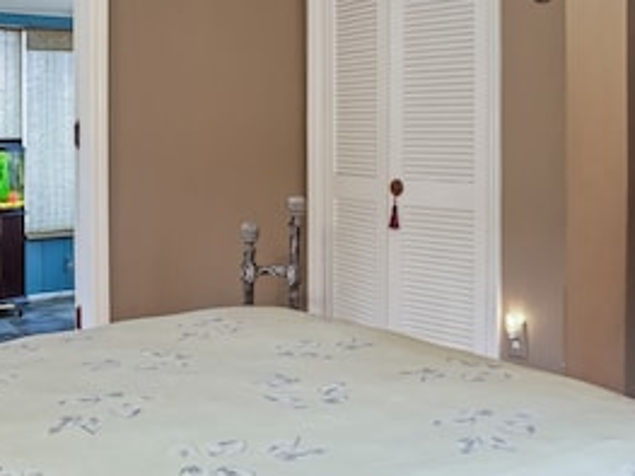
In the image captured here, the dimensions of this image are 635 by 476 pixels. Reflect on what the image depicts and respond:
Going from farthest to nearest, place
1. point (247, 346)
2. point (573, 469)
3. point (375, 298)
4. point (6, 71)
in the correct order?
point (6, 71) > point (375, 298) > point (247, 346) > point (573, 469)

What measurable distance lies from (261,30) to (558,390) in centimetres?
282

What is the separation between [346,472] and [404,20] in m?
2.83

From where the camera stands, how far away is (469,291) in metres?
3.73

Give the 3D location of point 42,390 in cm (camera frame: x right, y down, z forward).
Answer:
(-55, 30, 179)

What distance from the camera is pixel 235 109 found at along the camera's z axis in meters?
4.09

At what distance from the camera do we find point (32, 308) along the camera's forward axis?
682 cm

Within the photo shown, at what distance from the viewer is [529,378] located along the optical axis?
1.87 m

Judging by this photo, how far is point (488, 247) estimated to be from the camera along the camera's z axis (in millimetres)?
3604

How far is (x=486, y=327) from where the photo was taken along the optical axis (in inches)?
144

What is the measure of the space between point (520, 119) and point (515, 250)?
525 millimetres

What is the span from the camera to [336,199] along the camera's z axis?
4324mm

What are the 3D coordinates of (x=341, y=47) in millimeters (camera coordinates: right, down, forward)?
(120, -942, 4163)

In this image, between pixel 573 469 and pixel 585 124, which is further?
pixel 585 124

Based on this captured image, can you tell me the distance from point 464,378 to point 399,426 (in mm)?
343

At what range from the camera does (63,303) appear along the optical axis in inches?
277

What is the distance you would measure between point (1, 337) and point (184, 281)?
8.37 feet

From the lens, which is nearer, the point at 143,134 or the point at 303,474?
the point at 303,474

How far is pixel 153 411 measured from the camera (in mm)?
1646

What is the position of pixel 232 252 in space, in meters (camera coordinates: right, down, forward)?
(-0.40, 0.06, 4.15)

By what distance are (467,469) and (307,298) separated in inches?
124

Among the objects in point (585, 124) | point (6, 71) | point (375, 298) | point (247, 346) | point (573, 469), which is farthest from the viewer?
point (6, 71)
